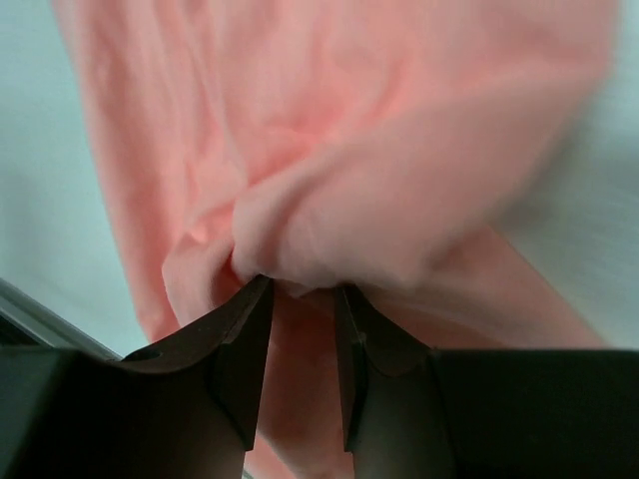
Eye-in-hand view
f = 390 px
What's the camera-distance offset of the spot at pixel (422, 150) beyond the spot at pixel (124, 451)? About 7.1 centimetres.
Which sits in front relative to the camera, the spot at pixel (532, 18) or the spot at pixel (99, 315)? The spot at pixel (532, 18).
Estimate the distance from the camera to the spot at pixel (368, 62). About 11.8 centimetres.
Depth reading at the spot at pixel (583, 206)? About 10.1 centimetres.
